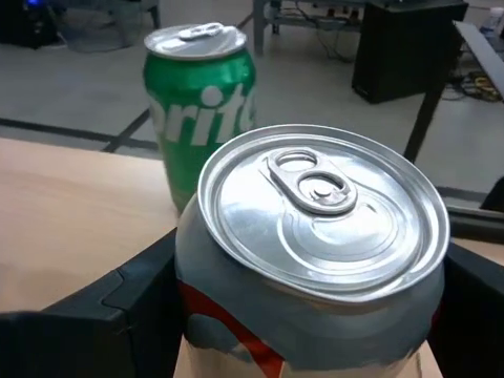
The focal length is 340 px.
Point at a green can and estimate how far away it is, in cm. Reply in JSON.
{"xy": [202, 100], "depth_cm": 18.2}
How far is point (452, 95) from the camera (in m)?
2.335
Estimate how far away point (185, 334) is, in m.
0.084
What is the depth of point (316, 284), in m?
0.065
